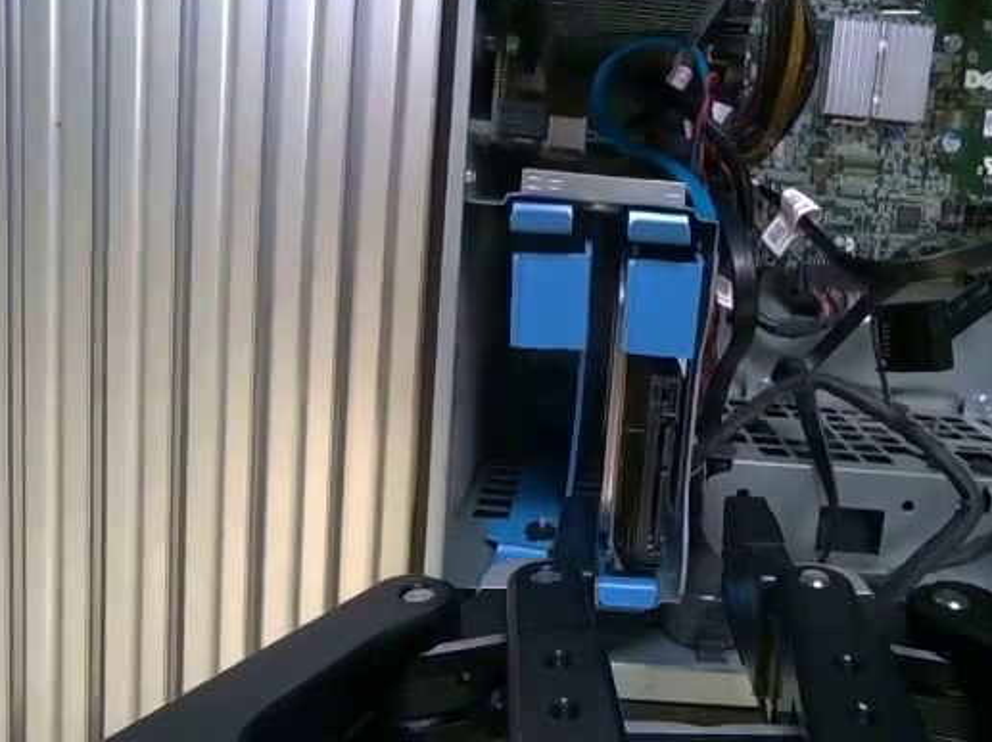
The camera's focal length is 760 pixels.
(1) Tell me how wide the black connector seen at (912, 328) is. Give it in centimetres. Reply in plain English.
Solution: I'd put it at 1.4 centimeters.
